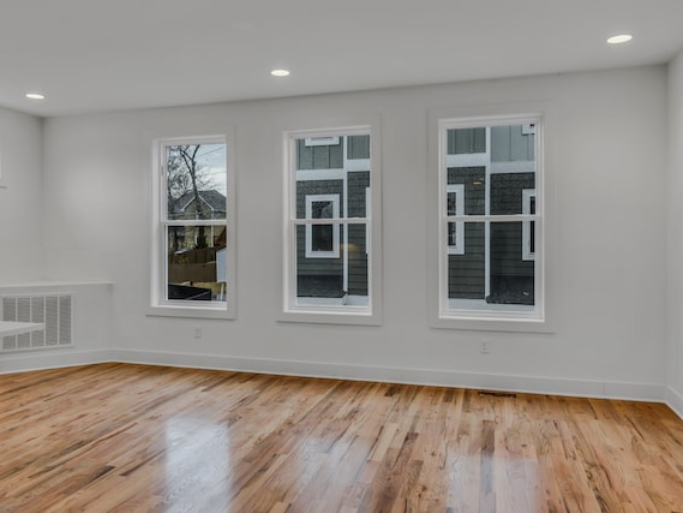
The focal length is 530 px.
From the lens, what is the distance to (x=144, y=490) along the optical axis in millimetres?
2590

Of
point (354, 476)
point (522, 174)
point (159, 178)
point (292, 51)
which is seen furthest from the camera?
point (159, 178)

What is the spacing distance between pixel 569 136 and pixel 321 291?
2.52m

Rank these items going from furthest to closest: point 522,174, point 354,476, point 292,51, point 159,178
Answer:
1. point 159,178
2. point 522,174
3. point 292,51
4. point 354,476

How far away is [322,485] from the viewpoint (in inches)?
105

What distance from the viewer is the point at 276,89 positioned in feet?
15.3

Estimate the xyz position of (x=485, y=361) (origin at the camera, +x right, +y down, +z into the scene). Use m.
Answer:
(1.22, 0.89, 4.52)

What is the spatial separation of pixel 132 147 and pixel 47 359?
228 centimetres

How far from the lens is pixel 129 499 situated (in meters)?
2.50

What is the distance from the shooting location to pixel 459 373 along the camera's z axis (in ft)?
14.9

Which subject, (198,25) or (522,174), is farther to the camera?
(522,174)

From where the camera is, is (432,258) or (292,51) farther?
(432,258)

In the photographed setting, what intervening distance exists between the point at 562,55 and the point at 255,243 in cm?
300

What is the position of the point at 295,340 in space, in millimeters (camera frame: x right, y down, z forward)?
(-429, 787, 4951)

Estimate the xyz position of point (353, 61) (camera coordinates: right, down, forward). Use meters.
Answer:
(0.09, -1.46, 3.98)

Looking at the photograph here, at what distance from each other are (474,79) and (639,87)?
48.7 inches

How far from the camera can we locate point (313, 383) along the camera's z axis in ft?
15.2

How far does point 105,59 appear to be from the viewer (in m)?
3.86

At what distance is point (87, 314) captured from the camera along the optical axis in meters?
5.34

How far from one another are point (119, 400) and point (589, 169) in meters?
4.15

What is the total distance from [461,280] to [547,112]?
155 centimetres

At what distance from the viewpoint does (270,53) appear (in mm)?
3777

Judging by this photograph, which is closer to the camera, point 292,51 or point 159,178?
point 292,51
